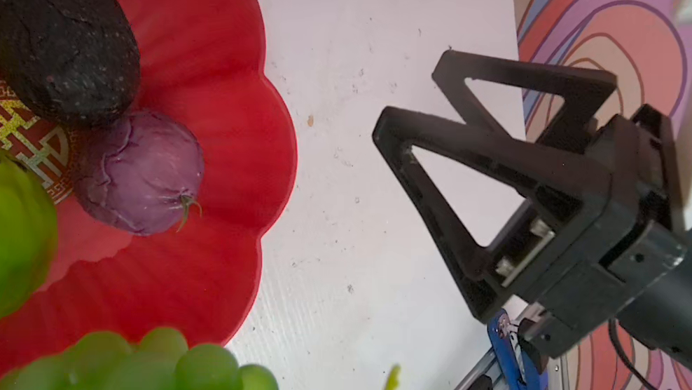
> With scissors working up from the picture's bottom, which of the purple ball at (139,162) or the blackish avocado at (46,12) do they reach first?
The purple ball
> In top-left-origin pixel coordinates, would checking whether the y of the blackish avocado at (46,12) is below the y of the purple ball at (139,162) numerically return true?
Yes
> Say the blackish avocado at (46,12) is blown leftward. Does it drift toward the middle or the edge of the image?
The edge
